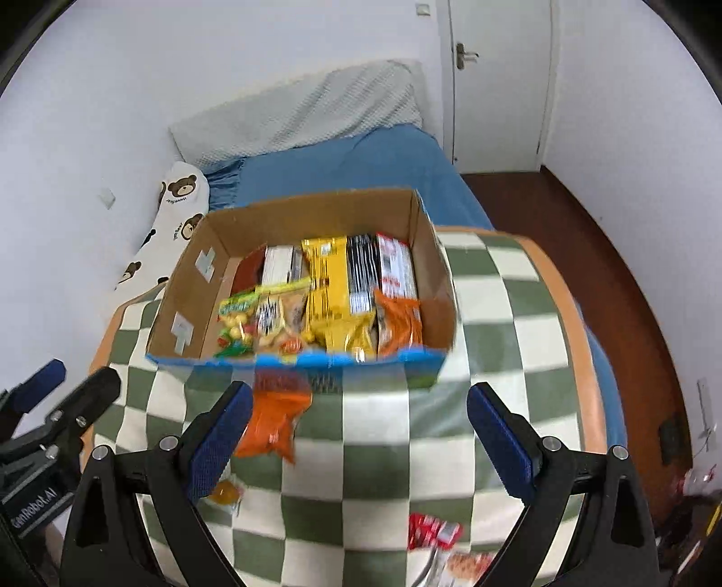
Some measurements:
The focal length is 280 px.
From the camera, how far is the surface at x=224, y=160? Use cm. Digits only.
136.6

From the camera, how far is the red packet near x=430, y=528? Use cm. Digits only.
23.2

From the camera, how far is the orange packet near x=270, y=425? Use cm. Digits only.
28.0

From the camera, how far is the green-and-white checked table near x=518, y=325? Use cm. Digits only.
33.1

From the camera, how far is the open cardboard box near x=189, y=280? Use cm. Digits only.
33.9

